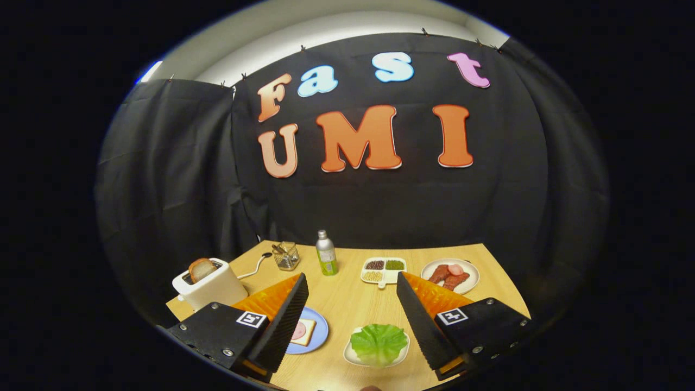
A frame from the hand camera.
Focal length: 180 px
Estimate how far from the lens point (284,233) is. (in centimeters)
About 110.9 cm.
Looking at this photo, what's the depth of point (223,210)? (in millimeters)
I'd say 970 mm.
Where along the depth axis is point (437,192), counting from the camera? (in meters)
About 0.689 m.
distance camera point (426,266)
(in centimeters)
It's 51.9 cm away.
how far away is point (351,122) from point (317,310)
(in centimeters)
About 82.7 cm.
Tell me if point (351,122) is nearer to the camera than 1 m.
yep
